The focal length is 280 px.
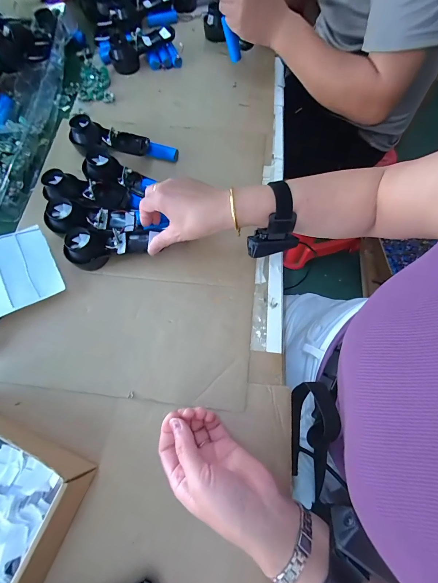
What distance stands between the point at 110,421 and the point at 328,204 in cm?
39.1

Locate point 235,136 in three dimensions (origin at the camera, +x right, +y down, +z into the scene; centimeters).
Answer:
(3.2, -30.4, 54.9)

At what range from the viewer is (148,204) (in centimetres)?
37.9

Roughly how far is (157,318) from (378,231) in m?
0.330

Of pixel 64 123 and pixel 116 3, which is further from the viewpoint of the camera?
pixel 116 3

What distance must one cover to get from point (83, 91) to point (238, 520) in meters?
0.797

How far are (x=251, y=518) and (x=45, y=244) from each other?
0.454 metres

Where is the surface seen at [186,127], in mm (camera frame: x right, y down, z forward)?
(-66, -331, 562)

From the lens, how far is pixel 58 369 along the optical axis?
0.390m

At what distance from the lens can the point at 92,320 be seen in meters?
0.421

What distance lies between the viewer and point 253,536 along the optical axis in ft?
0.774

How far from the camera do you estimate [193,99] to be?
0.587 metres

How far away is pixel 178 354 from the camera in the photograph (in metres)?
0.396

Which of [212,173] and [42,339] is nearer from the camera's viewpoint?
[42,339]

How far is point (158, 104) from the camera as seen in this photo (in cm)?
58.6

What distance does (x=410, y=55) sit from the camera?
17.49 inches

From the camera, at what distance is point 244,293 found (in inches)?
16.65

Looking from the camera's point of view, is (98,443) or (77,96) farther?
(77,96)

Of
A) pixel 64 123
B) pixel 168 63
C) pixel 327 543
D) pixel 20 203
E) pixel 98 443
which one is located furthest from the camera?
pixel 168 63

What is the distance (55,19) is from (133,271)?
670 mm

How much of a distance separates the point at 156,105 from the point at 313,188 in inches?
16.97

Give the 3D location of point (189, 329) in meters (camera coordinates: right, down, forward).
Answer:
(-0.043, 0.056, 0.409)

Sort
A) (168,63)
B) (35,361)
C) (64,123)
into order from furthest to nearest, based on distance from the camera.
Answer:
1. (168,63)
2. (64,123)
3. (35,361)
